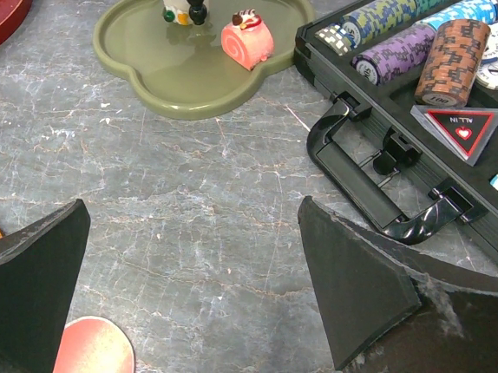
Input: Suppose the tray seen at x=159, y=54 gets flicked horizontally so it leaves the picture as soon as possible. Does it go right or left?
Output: left
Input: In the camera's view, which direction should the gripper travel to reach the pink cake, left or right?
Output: right
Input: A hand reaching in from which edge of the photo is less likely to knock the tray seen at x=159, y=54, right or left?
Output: right
